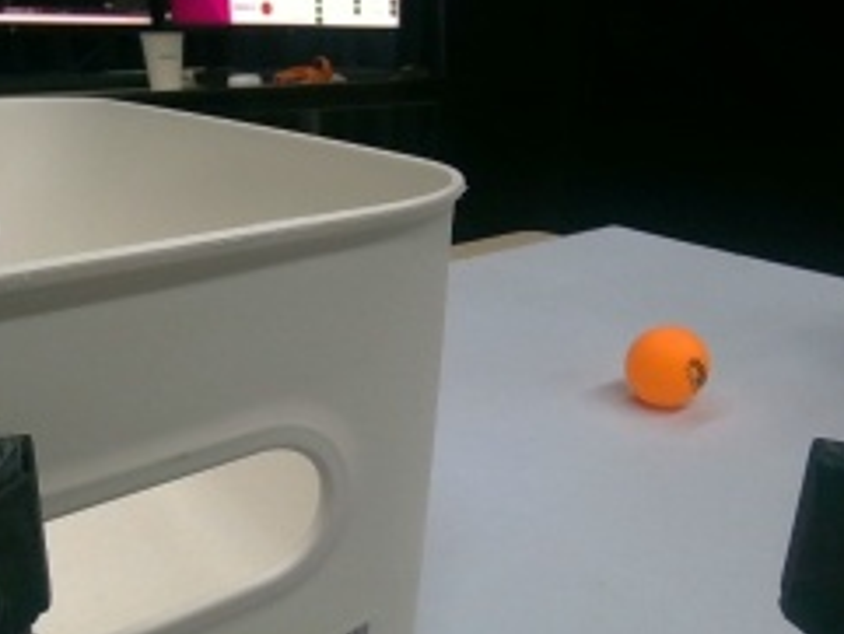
Is the ball small enough across to fit a 2 centimetres opening? (Y/N)
Answer: N
Could you estimate how far the ball is from the camera? In cm, please. Tell me briefly.
Answer: 37.7 centimetres, roughly.
